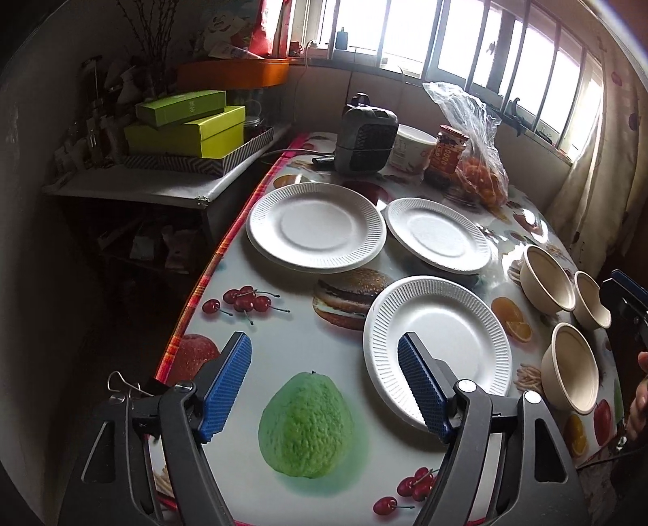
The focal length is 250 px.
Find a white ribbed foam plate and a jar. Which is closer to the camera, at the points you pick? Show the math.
White ribbed foam plate: at (309, 227), depth ≈ 31.8 cm
Jar: at (450, 141), depth ≈ 39.6 cm
Depths: 31.8 < 39.6
Answer: white ribbed foam plate
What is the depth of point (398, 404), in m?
0.175
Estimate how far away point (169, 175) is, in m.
0.407
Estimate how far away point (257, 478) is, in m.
0.134
